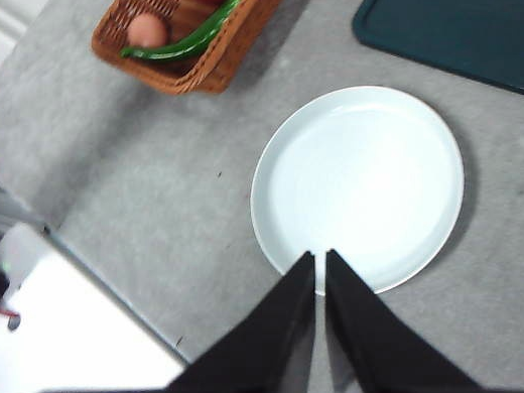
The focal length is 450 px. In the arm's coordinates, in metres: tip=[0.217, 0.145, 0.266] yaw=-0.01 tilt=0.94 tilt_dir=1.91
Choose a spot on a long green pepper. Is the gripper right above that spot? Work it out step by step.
Long green pepper: at (190, 38)
Spot straight below the gripper: (464, 349)
Error right in the picture ≈ -0.221 m
Error up in the picture ≈ 0.298 m
Picture right, in the arm's axes = (cos(yaw), sin(yaw)) = (cos(-0.01), sin(-0.01)) = (1.000, -0.010)
Picture up, in the arm's axes = (-sin(yaw), cos(yaw)) = (0.010, 1.000)
Move = error right × picture right + error up × picture up = -0.221 × (1.000, -0.010) + 0.298 × (0.010, 1.000) = (-0.218, 0.300) m
New position = tip + move = (0.217, 0.145) + (-0.218, 0.300) = (-0.001, 0.445) m
Length of the move = √((-0.218)² + 0.300²) = 0.371 m
Lined up (within 0.02 m)? 0.371 ≥ 0.02, so no
